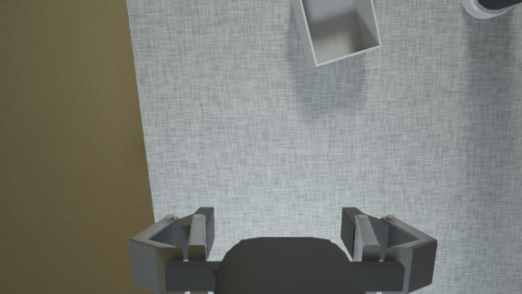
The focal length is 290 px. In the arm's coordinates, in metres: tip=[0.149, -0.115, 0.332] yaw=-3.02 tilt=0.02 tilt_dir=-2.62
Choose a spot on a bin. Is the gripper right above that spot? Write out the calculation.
Bin: at (335, 28)
Going straight down, the gripper lands at: (263, 132)
Offset right in the picture ≈ 0.121 m
Offset up in the picture ≈ 0.175 m
Picture right, in the arm's axes = (cos(yaw), sin(yaw)) = (cos(-3.02), sin(-3.02)) = (-0.993, -0.121)
Picture up, in the arm's axes = (-sin(yaw), cos(yaw)) = (0.121, -0.993)
Move = offset right × picture right + offset up × picture up = 0.121 × (-0.993, -0.121) + 0.175 × (0.121, -0.993) = (-0.099, -0.188) m
Target = tip + move = (0.149, -0.115) + (-0.099, -0.188) = (0.050, -0.303) m
Distance to move = √((-0.099)² + (-0.188)²) = 0.212 m
Lined up (within 0.02 m)? 0.212 ≥ 0.02, so no
